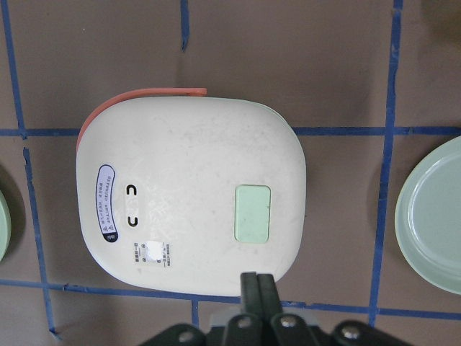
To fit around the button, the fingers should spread 2.6 centimeters.
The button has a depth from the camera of 24.7 centimeters.
